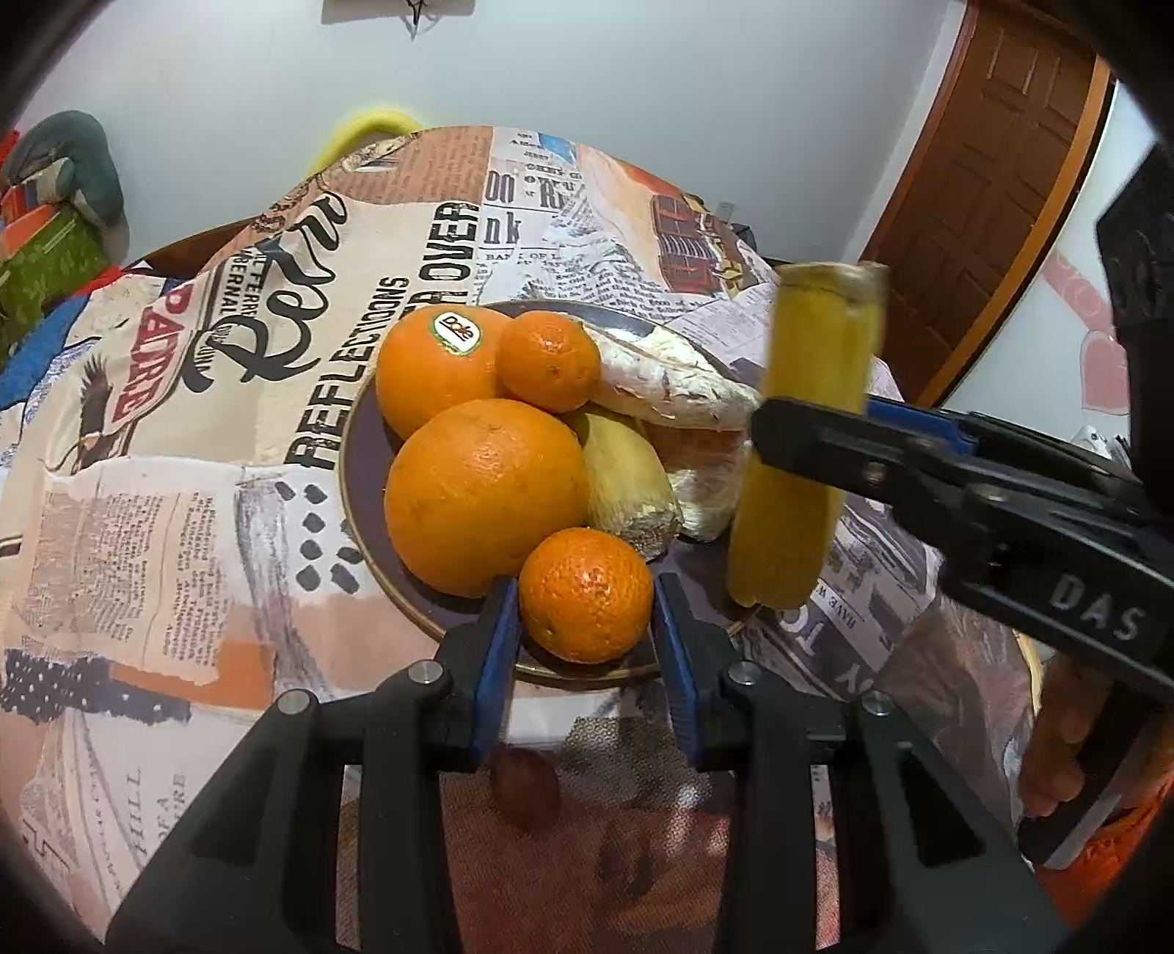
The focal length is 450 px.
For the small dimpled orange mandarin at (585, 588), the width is 0.034 meters.
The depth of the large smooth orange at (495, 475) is 0.113 meters.
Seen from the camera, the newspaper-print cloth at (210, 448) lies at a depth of 0.146 meters.
